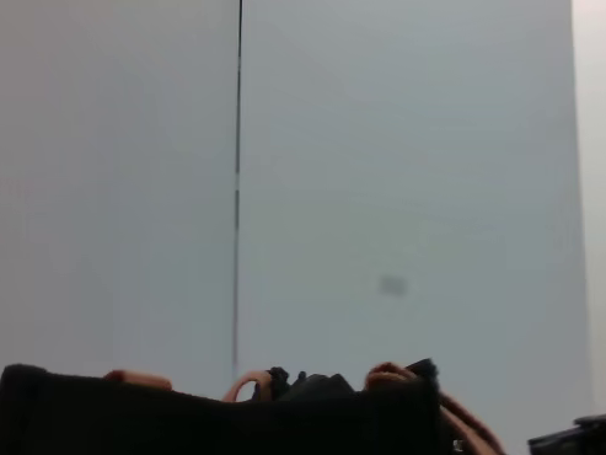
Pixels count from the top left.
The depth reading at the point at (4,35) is 65 cm.
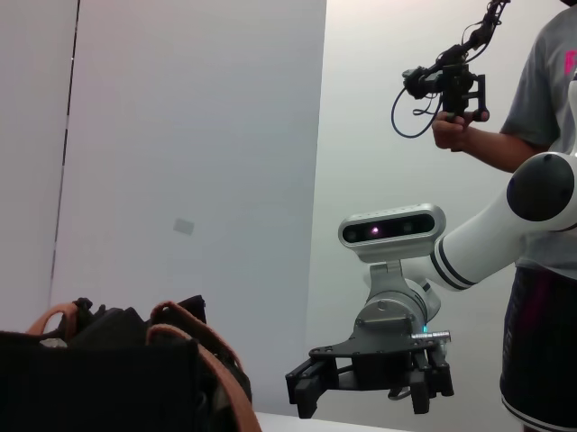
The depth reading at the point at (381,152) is 221 cm.
